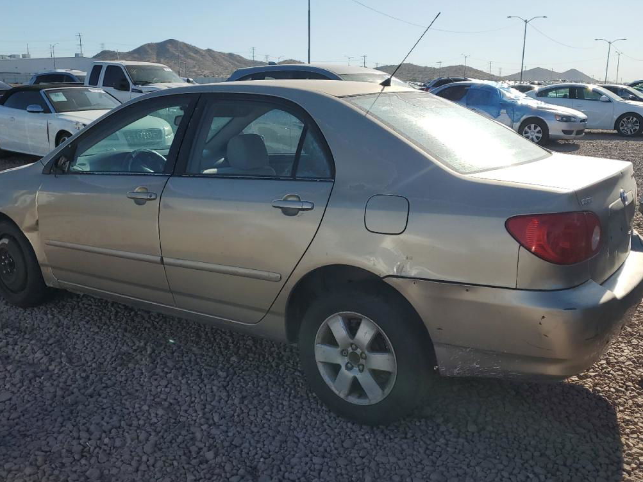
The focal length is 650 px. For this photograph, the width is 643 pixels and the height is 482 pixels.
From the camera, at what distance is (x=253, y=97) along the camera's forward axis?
365cm

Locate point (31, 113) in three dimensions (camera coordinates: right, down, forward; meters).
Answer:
(-5.23, -2.29, 11.78)

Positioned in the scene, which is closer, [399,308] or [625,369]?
[399,308]

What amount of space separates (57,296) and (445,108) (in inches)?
126

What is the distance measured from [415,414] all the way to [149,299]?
176 centimetres

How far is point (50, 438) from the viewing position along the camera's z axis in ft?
10.4

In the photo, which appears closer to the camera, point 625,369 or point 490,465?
point 490,465

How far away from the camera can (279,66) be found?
11.8m

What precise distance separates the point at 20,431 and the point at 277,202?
172 centimetres

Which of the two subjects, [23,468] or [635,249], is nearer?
[23,468]

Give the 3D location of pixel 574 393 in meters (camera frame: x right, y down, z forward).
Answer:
(1.41, 0.85, 3.62)

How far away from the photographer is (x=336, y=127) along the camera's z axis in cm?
327

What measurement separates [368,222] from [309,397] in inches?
45.1

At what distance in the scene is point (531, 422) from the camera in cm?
333

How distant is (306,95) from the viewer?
3451mm

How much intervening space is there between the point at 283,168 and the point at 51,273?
209 centimetres

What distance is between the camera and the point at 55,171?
4444 millimetres

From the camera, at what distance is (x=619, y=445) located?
3.13 m

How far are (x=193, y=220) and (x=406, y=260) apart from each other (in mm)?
1297

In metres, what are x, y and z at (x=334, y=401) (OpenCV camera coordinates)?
(0.07, 0.82, 3.31)

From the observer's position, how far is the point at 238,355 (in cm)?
413
